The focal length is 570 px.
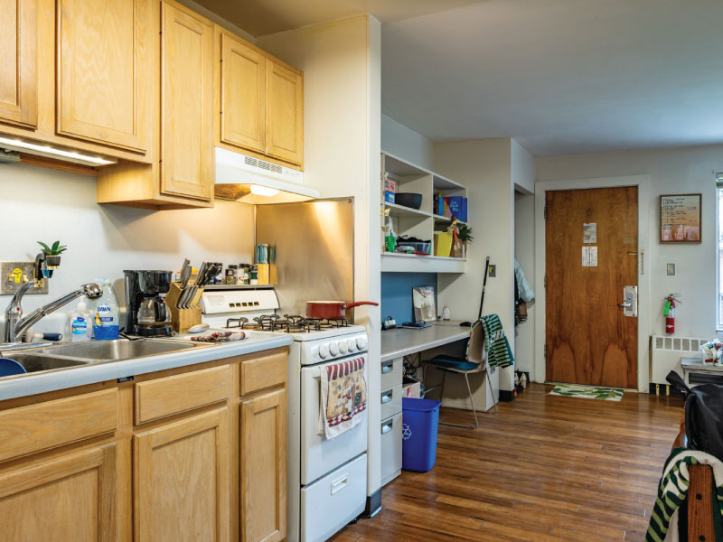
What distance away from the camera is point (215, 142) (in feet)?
8.30

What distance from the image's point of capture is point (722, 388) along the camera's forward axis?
4.83 ft

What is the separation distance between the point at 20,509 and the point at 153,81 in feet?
5.09

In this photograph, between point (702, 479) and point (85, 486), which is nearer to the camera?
point (702, 479)

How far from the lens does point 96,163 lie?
2.20m

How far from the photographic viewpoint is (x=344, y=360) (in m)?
2.62

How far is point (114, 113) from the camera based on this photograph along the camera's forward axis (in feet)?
6.74

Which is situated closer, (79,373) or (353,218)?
(79,373)

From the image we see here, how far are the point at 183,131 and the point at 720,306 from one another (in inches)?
218

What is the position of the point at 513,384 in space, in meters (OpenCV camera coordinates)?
(1.47, 1.10, 5.48)

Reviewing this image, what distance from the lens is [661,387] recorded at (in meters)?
5.80

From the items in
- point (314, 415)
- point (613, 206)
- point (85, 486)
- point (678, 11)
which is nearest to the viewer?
point (85, 486)

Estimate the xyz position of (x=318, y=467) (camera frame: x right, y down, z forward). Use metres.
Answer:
(-0.19, 0.85, 2.46)

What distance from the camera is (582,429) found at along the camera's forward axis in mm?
4477

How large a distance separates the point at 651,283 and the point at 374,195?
4.20 metres

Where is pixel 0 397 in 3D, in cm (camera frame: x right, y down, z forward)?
(-87, 30, 136)

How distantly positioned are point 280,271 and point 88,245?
1084mm

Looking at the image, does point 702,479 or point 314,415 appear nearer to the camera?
point 702,479

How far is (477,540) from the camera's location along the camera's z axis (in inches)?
102

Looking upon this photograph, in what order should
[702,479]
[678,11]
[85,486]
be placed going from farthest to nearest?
[678,11] → [85,486] → [702,479]

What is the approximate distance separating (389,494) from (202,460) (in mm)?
1469

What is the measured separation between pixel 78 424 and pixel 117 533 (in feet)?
1.23

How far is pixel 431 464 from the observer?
3.53m
